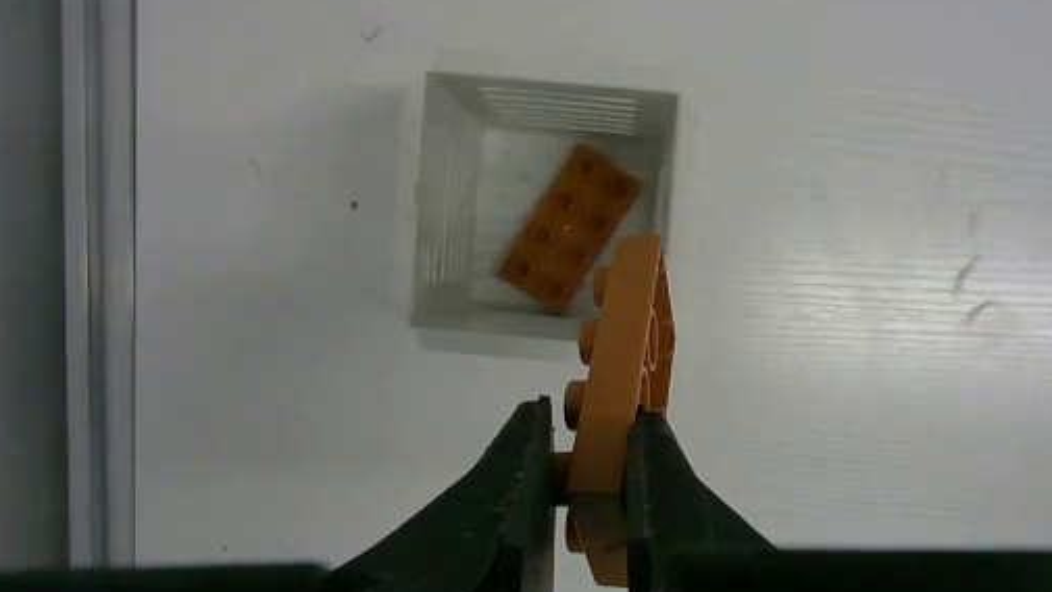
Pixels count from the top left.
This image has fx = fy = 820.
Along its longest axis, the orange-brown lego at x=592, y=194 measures 0.062m.
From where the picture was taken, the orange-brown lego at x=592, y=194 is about 0.329m away.
